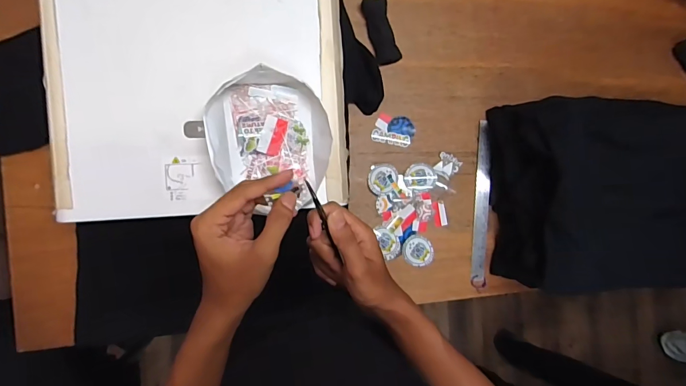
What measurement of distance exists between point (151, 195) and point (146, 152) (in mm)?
60

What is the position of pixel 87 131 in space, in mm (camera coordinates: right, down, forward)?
(-347, -83, 538)

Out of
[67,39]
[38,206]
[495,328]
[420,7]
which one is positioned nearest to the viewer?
[67,39]

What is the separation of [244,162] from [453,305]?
4.295 ft

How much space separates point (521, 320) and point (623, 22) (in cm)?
117.2

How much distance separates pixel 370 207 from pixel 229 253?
1.450ft

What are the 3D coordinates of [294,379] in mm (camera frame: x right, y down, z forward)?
(-66, 257, 514)

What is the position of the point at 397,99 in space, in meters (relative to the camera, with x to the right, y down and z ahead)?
(0.109, -0.184, 0.770)

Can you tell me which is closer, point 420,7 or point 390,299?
point 390,299

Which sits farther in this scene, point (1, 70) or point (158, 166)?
point (1, 70)

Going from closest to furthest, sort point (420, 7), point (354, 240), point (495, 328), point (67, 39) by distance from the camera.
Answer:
point (354, 240), point (67, 39), point (420, 7), point (495, 328)

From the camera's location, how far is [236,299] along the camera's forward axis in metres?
0.34

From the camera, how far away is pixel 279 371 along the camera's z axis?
0.52 meters

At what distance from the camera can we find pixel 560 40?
811 mm

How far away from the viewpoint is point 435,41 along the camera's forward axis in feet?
2.60

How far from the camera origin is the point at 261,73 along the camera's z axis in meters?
0.53

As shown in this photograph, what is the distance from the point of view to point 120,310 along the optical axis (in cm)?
66.4

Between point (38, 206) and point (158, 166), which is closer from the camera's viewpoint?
point (158, 166)

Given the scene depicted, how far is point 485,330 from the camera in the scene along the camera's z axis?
1592mm

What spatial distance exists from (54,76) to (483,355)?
1.70 metres

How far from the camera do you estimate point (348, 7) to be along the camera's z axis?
2.517 feet

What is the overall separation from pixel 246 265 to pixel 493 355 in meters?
1.58

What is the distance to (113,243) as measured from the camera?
63.1 cm
